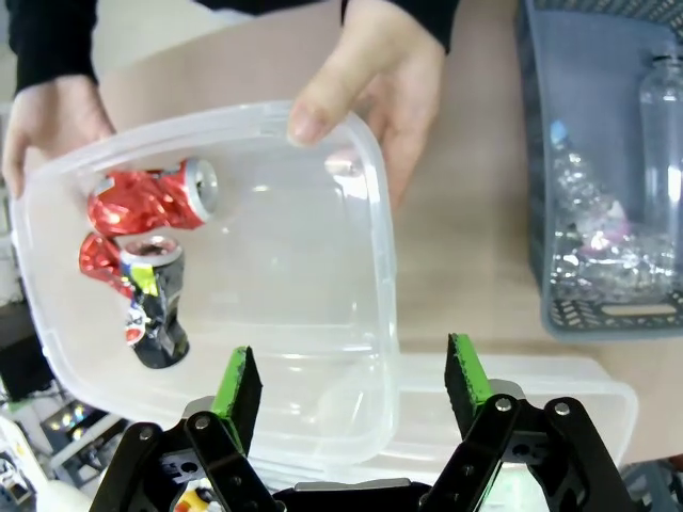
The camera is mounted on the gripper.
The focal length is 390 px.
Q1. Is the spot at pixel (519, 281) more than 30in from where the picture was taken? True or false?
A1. false

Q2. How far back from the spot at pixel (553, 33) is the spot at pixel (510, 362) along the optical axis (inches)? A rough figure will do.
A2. Approximately 4in.

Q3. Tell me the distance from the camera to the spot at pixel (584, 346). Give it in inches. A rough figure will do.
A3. Depth: 15in.

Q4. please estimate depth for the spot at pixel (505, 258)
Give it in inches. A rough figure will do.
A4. Looks like 15in.

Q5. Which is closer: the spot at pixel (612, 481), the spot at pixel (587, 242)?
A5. That would be the spot at pixel (612, 481).

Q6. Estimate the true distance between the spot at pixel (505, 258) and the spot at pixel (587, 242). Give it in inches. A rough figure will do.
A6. 4in

